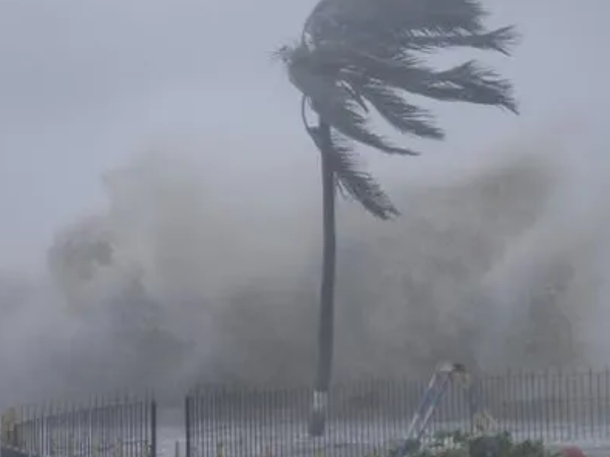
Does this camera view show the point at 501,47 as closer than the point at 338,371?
Yes

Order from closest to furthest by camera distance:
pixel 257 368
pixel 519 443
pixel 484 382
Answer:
pixel 519 443 → pixel 484 382 → pixel 257 368

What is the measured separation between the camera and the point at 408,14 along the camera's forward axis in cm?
2734

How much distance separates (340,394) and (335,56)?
28.6ft

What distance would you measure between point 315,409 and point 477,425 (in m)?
4.32

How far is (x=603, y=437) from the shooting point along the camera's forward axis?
76.8 ft

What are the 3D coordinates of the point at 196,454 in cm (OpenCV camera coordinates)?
(-158, 332, 1754)

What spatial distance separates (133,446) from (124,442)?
1.57 ft

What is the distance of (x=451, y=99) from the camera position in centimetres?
2680

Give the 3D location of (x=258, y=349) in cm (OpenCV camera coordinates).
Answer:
(-139, 366, 3601)

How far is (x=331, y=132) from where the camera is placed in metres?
27.0

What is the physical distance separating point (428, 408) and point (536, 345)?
2553 cm

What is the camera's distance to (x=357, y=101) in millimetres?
27031

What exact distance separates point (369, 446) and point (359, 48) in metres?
10.8

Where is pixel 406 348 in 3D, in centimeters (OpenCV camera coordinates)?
(326, 383, 3784)

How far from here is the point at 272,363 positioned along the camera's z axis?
36153mm

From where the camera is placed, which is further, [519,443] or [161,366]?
[161,366]

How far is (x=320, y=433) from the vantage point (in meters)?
21.2

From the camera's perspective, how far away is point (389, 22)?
90.0 feet

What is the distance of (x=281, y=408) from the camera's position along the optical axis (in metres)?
19.1

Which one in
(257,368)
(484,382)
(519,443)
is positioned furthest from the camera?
(257,368)

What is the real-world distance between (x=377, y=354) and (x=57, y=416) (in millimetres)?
25374

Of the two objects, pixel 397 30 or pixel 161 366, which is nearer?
pixel 397 30
